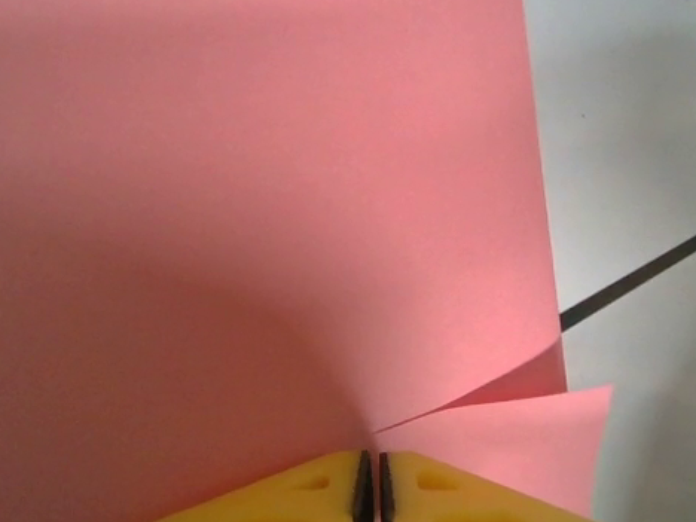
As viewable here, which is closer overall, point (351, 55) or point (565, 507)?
point (351, 55)

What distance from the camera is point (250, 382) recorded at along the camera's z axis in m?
0.086

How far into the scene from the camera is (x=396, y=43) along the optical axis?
0.096 meters

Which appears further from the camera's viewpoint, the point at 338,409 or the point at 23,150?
the point at 338,409

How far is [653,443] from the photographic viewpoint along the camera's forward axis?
13.5cm

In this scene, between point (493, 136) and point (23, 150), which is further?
point (493, 136)

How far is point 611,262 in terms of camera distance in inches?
4.92

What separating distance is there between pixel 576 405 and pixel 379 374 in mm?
50

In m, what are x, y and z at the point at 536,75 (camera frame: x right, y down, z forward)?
(0.036, -0.036, 0.112)

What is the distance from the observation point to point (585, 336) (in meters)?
0.122

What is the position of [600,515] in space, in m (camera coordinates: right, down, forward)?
(0.055, 0.056, 0.126)

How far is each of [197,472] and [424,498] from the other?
3.2 centimetres

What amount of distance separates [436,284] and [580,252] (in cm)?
3.8

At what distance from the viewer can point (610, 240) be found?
124mm

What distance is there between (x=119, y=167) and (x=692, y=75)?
0.432 feet

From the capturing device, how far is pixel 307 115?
0.291ft

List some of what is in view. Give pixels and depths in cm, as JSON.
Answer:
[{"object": "white tiled table", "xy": [665, 127], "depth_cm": 13.3}]

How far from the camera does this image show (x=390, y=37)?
0.312 ft
